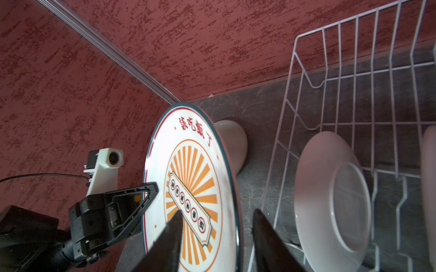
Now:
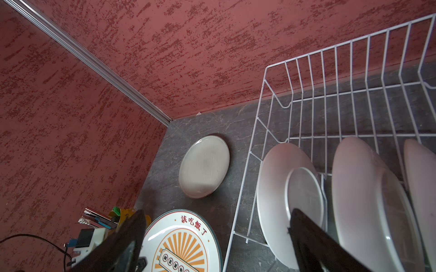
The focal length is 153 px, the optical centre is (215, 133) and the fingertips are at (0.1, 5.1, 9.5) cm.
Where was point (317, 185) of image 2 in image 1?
[364, 183]
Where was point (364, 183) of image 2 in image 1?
out of view
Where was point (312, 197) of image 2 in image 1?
[358, 199]
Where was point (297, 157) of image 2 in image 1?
[343, 149]
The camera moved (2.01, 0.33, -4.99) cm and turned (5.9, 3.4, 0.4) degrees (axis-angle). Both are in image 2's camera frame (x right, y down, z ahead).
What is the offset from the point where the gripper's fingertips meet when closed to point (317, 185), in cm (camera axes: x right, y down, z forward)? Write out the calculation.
In image 1: (364, 183)
Lens distortion: small
Without the rotation = (364, 183) rotated by (-5.9, -3.4, -0.4) degrees = (353, 197)
Disparity in x = 353 - 317 = 36 px
Pixels from centre = 353 - 215 = 138 px
Depth = (focal length · move right - pixels from centre · move ahead) / disparity = (153 · 2.01 - 138 · (-4.99)) / 36 = (307.53 - (-688.62)) / 36 = 996.15 / 36 = 27.7 cm
Right of the camera ≈ 18.4 cm
Down from the camera ≈ 8.8 cm
Offset = (right, down, depth) - fingertips = (18.4, 8.8, 27.7) - (0.1, 5.1, 9.5) = (18.3, 3.7, 18.2) cm
Is that point where the fingertips would close? no
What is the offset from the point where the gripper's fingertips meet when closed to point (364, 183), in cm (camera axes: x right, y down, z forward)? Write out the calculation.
In image 1: out of view, so can't triangulate
Depth ≈ 16.2 cm
Right of the camera ≈ 15.8 cm
Down from the camera ≈ 5.0 cm
Offset = (right, down, depth) - fingertips = (15.8, 5.0, 16.2) - (0.1, 5.1, 9.5) = (15.7, -0.1, 6.7) cm
Is that point where the fingertips would close? no
